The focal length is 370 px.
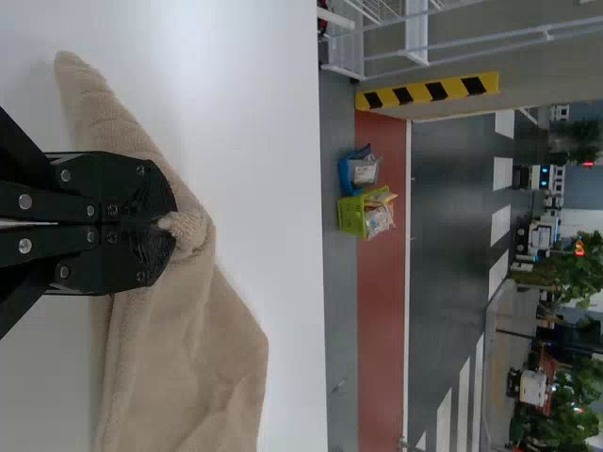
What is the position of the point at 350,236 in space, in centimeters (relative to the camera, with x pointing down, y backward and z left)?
(9.1, -234.3, -31.0)

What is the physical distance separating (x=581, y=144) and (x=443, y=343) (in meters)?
10.977

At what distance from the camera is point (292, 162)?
56.0 cm

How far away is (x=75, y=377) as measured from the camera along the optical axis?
335 mm

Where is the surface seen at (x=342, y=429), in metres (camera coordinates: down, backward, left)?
(1.367, -2.417, -0.273)

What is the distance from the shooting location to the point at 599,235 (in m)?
8.706

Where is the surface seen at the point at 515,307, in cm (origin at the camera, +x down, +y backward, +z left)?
(183.4, -789.7, -462.4)

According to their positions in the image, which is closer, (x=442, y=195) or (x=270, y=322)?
(x=270, y=322)

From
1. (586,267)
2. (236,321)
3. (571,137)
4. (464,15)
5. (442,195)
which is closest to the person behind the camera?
(236,321)

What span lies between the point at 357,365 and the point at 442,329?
78.74 inches

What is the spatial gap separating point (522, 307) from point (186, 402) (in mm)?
9777

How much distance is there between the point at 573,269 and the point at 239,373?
950.5cm

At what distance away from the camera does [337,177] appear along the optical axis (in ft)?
7.171

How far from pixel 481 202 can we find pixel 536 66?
404.6cm

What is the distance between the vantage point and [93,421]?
1.143 ft

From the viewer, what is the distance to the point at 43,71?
0.302m

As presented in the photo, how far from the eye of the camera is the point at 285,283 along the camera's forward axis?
1.852 ft

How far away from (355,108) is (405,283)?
1601 millimetres

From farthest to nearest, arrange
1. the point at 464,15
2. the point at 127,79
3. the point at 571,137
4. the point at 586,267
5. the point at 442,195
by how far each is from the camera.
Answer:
the point at 571,137 > the point at 586,267 > the point at 442,195 > the point at 464,15 > the point at 127,79

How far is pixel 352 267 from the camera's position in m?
2.401

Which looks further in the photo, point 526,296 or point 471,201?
point 526,296

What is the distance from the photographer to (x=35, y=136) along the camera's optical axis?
0.984 ft

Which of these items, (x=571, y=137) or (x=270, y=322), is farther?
(x=571, y=137)
